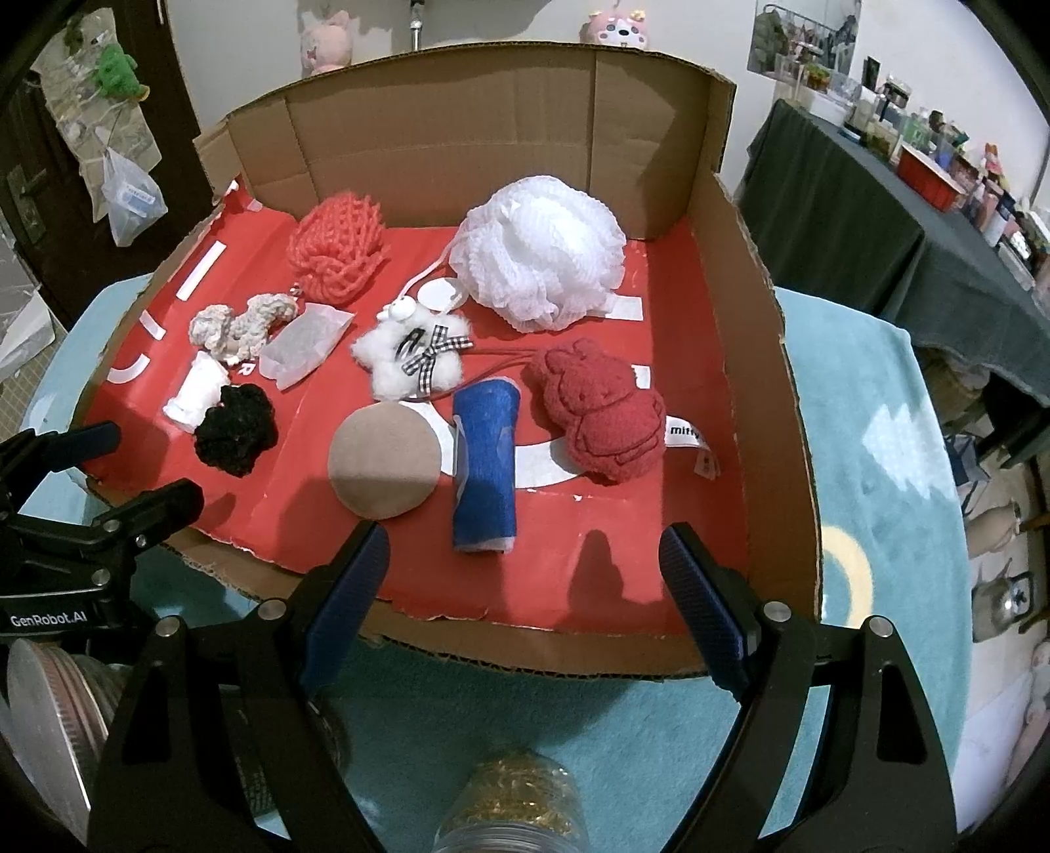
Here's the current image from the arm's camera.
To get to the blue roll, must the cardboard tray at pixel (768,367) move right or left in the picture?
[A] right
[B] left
[B] left

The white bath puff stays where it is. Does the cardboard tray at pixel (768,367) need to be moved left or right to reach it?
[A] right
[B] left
[B] left

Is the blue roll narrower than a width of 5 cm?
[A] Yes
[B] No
[A] Yes

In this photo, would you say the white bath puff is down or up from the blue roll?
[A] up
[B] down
[A] up

